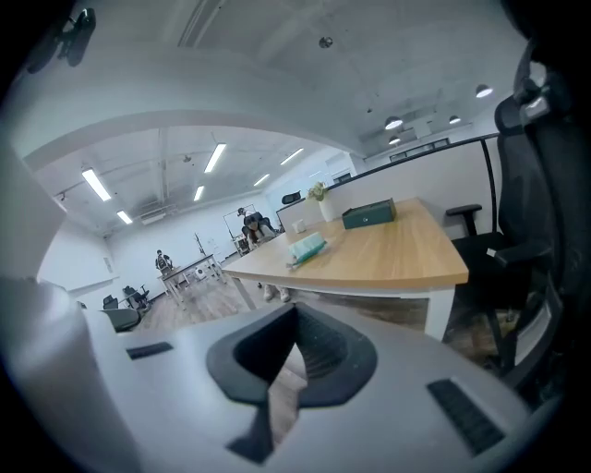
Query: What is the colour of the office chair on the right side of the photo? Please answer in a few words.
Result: Black
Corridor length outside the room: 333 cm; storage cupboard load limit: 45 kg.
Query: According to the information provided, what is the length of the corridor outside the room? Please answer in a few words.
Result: 333 cm
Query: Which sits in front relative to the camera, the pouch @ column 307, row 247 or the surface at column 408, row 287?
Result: Of the pouch @ column 307, row 247 and the surface at column 408, row 287, the one in front from the camera's view is the surface at column 408, row 287.
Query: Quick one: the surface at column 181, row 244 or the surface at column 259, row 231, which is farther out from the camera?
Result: Comparing how far the surface at column 259, row 231 and the surface at column 181, row 244 are from the camera, the farther is the surface at column 181, row 244.
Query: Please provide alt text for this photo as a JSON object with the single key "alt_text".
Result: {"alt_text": "Fisheye view of a bright, open office with desks, chairs and people in the background."}
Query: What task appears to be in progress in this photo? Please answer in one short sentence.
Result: A gripper appears to be approaching a table, possibly to handle the items on it.
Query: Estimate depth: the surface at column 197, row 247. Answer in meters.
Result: The surface at column 197, row 247 lies at roughly 4.6 metres from the camera.
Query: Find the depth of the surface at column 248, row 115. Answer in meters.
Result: In camera coordinates, the surface at column 248, row 115 has a depth of 1.3 metres.
